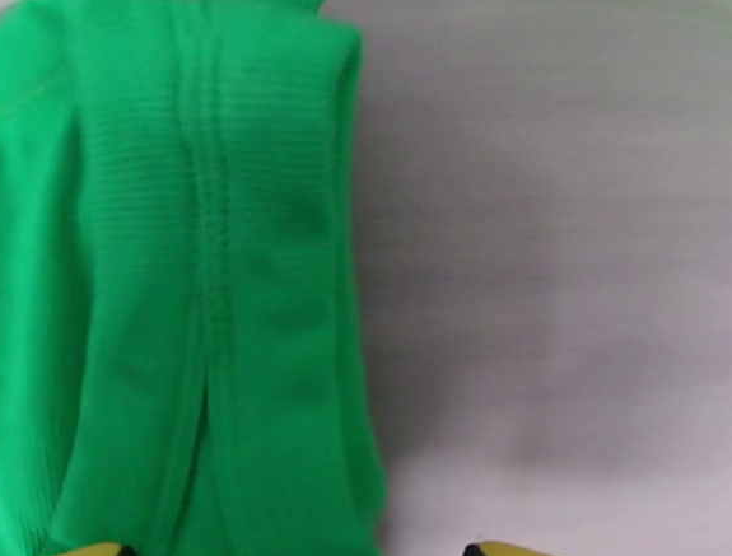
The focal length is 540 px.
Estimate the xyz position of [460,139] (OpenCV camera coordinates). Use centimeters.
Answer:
(2.0, -2.9, 10.7)

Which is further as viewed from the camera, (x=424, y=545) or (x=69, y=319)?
(x=424, y=545)

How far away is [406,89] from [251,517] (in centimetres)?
9.0

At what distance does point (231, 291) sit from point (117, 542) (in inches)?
2.14

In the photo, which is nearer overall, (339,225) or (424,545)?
(339,225)

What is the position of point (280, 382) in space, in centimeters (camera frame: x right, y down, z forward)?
(-1.5, 1.8, 9.2)

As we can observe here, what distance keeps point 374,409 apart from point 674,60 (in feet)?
0.351

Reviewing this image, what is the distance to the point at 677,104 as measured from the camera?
0.328 ft

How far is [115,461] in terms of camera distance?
3.44 inches

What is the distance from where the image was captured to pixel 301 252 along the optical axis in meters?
0.091

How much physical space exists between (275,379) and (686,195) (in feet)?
0.316

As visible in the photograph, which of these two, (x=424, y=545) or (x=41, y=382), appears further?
(x=424, y=545)

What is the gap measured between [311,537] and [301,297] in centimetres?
4.6

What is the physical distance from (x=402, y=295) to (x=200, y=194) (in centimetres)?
4.7

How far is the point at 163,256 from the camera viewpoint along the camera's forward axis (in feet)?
0.289

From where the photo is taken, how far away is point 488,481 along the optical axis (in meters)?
0.113

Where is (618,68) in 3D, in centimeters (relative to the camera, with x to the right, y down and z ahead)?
(5.7, -4.7, 10.1)

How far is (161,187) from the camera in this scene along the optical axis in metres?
0.087

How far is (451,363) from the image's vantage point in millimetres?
112

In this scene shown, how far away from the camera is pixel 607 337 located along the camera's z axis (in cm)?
10.7

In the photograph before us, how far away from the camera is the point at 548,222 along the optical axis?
106 millimetres
